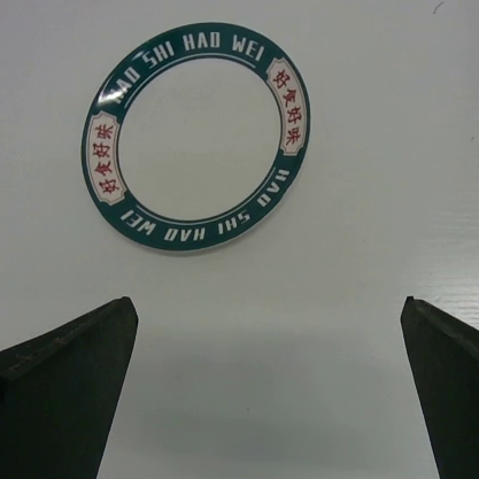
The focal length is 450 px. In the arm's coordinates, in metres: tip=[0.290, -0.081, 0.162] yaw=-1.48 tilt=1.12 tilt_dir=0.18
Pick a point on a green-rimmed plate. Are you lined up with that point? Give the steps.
Green-rimmed plate: pixel (198, 138)
Where the gripper would land if it went straight down: (318, 337)
Gap right in the picture ≈ -0.088 m
Gap up in the picture ≈ 0.153 m
Picture right, in the arm's axes = (cos(yaw), sin(yaw)) = (cos(-1.48), sin(-1.48)) = (0.091, -0.996)
Picture up, in the arm's axes = (-sin(yaw), cos(yaw)) = (0.996, 0.091)
Move = gap right × picture right + gap up × picture up = -0.088 × (0.091, -0.996) + 0.153 × (0.996, 0.091) = (0.144, 0.102) m
New position = tip + move = (0.290, -0.081) + (0.144, 0.102) = (0.434, 0.021) m
Distance to move = √(0.144² + 0.102²) = 0.176 m
Lined up (within 0.02 m)? 0.176 ≥ 0.02, so no
